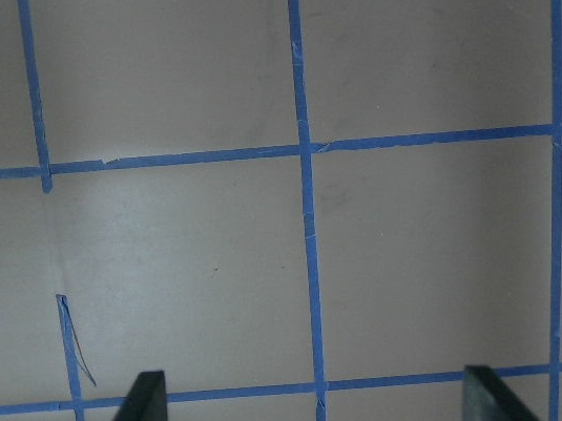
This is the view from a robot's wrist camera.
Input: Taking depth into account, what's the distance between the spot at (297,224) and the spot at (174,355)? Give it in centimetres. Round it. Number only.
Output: 18
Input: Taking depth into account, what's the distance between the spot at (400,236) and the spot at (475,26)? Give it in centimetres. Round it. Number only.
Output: 20
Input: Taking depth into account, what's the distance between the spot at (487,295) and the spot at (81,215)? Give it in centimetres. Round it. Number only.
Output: 40
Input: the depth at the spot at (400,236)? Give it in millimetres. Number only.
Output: 475
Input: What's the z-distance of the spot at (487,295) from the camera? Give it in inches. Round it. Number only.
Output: 19
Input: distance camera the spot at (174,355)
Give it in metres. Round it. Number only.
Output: 0.49
